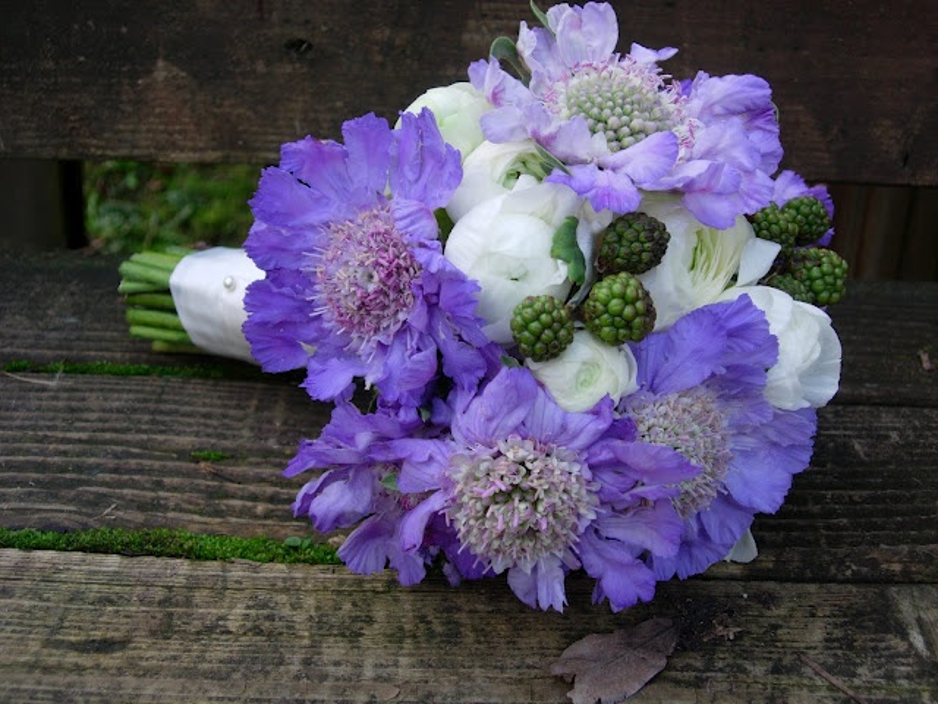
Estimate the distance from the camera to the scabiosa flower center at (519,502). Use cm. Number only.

39.3

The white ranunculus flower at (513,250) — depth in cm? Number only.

39.6

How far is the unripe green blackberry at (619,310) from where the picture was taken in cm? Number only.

39.6

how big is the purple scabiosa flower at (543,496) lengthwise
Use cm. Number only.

7.7

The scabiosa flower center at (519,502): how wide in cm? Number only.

3.7

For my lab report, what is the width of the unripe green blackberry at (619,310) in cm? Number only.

1.9

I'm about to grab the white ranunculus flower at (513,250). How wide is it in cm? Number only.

4.1

